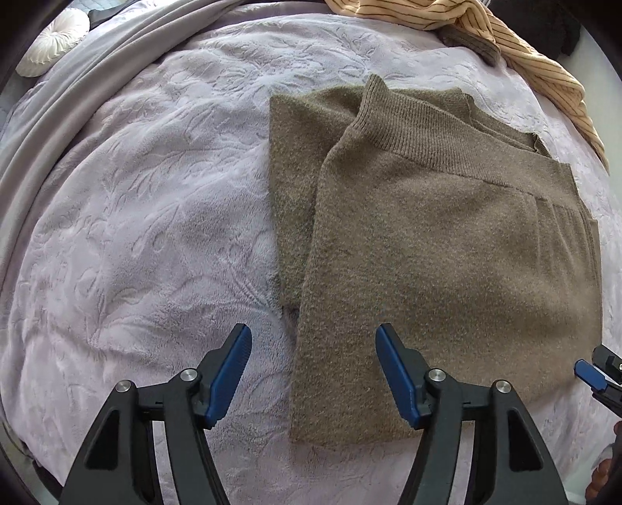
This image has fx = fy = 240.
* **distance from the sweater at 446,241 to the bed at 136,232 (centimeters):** 23.0
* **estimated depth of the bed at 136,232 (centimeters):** 15.1
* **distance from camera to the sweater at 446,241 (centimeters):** 14.6
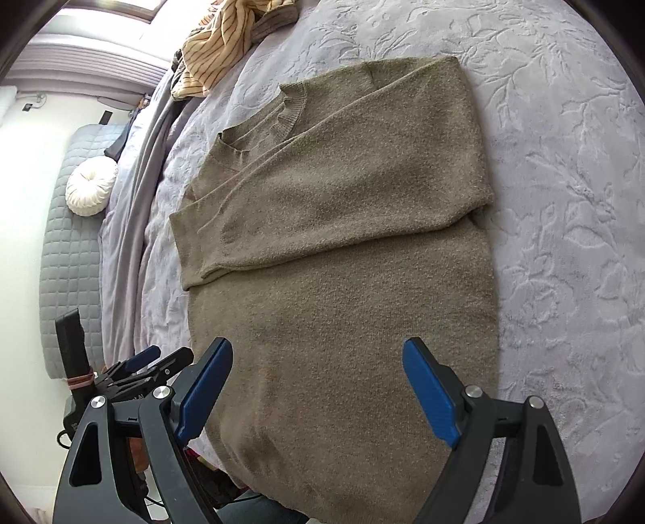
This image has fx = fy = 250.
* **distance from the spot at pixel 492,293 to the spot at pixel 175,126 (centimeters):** 70.6
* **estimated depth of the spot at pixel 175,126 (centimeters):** 47.5
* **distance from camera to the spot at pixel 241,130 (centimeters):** 28.0
